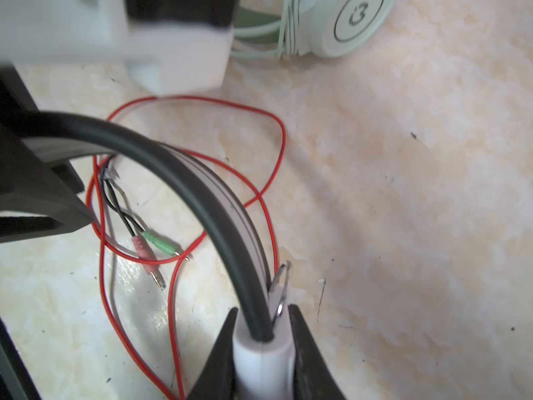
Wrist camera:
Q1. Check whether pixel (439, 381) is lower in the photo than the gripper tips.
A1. Yes.

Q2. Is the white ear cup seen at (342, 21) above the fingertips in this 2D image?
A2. Yes.

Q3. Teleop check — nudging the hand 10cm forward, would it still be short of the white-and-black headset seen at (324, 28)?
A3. Yes.

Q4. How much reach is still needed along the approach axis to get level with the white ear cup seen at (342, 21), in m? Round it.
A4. Roughly 0.19m.

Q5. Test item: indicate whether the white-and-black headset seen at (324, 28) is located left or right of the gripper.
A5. Right, that's it.

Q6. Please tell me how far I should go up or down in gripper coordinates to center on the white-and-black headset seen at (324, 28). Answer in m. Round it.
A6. The gripper should go 0.12m up.

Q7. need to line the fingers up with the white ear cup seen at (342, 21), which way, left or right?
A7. I'd say right.

